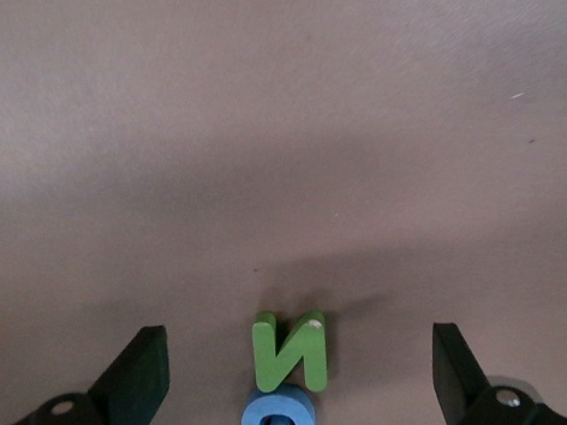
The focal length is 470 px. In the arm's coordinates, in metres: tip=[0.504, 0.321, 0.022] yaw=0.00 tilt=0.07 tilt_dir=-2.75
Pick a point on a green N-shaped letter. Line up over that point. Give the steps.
Green N-shaped letter: pixel (305, 343)
Where the gripper would land: (308, 298)
Offset right in the image ~ -0.001 m
Offset up in the image ~ -0.016 m
Image right, in the arm's axes = (cos(yaw), sin(yaw)) = (cos(0.00), sin(0.00)) = (1.000, 0.000)
Image up, in the arm's axes = (-sin(yaw), cos(yaw)) = (0.000, 1.000)
Move = offset right * image right + offset up * image up = -0.001 * (1.000, 0.000) + (-0.016) * (0.000, 1.000) = (-0.001, -0.016) m
Target = tip + move = (0.504, 0.321) + (-0.001, -0.016) = (0.503, 0.305) m
Length of the move = sqrt((-0.001)**2 + (-0.016)**2) = 0.016 m
Lined up to begin with (within 0.02 m)? 0.016 < 0.02, so yes
